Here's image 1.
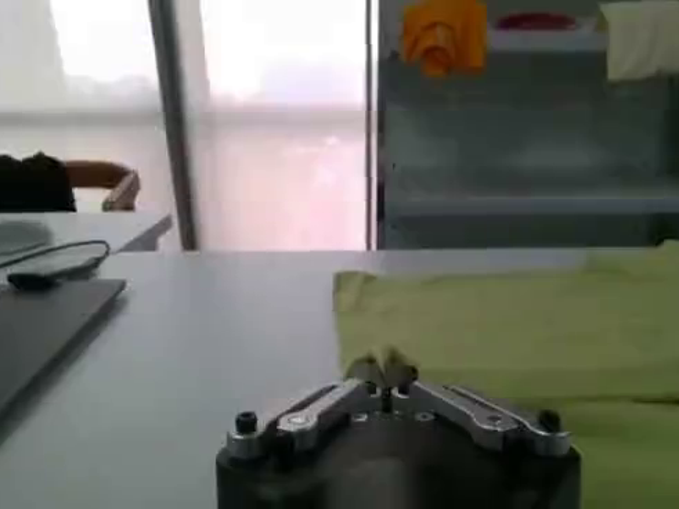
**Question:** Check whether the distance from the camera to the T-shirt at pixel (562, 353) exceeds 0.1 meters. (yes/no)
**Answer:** yes

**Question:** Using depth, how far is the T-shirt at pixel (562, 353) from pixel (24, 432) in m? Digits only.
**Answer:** 0.358

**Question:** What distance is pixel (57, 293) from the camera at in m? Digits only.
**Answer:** 0.426

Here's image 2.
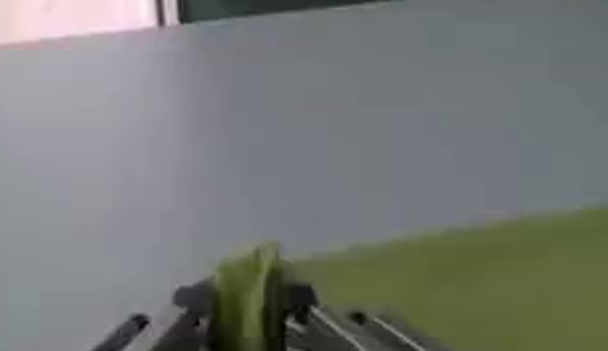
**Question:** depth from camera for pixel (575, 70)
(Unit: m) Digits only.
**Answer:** 0.388

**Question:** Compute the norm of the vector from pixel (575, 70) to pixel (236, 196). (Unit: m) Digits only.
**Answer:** 0.218

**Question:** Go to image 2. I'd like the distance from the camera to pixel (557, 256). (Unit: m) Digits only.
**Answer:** 0.254

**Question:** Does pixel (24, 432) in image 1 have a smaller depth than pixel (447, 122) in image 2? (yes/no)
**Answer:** yes

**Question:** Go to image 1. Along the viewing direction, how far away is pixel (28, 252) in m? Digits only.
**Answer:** 0.578

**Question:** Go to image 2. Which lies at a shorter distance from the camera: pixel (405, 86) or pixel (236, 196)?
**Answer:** pixel (236, 196)

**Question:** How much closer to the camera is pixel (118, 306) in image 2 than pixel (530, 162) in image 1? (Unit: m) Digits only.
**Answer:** 1.186

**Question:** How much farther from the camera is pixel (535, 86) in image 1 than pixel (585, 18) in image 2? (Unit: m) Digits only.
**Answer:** 0.877

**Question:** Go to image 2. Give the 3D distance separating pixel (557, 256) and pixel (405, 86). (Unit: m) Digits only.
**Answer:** 0.144

